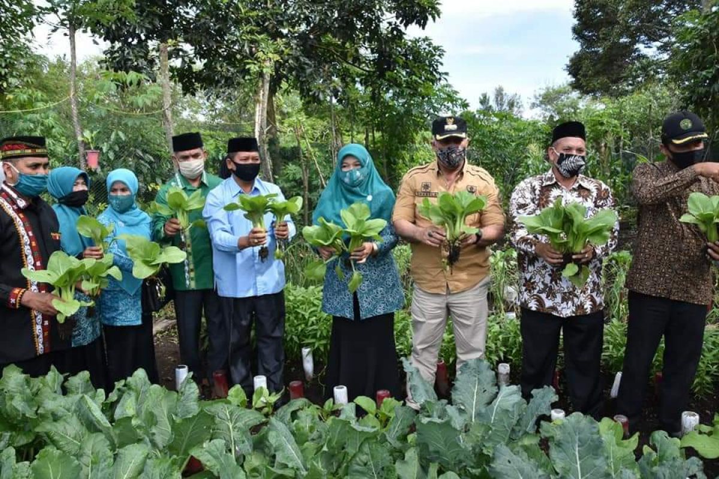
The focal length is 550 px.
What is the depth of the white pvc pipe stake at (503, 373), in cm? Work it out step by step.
Opposite edges: (503, 362), (503, 386)
Physical size ≈ 15.8 cm
Size in the image = 386 − 362 = 24 px
Depth = focal length × physical size / size in the image = 550 × 15.8 / 24 = 362.1 cm
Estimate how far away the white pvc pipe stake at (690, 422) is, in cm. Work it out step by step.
Opposite edges: (686, 410), (686, 433)
Physical size ≈ 12.3 cm
Size in the image = 433 − 410 = 23 px
Depth = focal length × physical size / size in the image = 550 × 12.3 / 23 = 294.1 cm
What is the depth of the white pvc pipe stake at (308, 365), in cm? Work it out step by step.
Opposite edges: (306, 346), (309, 380)
Physical size ≈ 25.9 cm
Size in the image = √((309 − 306)² + (380 − 346)²) = 34 px
Depth = focal length × physical size / size in the image = 550 × 25.9 / 34 = 419.0 cm
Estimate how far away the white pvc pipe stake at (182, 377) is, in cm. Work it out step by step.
Opposite edges: (178, 365), (178, 391)
Physical size ≈ 17.3 cm
Size in the image = 391 − 365 = 26 px
Depth = focal length × physical size / size in the image = 550 × 17.3 / 26 = 366.0 cm
